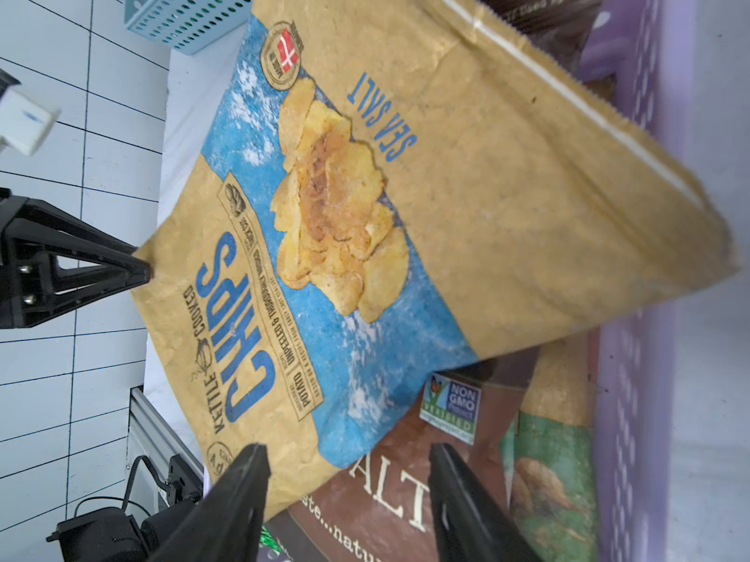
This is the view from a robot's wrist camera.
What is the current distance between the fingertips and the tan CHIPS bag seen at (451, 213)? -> Something like 8.1 centimeters.
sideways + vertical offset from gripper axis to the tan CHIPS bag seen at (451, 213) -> It's 3.5 centimeters to the right and 5.9 centimeters up in the gripper's frame.
